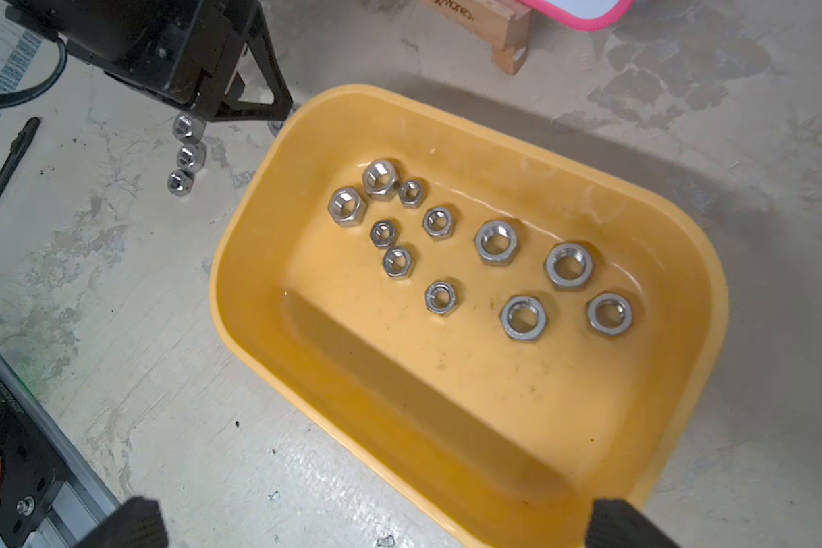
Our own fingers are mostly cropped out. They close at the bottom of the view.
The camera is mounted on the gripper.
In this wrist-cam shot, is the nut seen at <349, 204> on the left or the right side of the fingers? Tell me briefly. Left, as far as I can tell.
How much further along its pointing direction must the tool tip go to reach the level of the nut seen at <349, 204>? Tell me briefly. The nut seen at <349, 204> is 9.9 inches ahead.
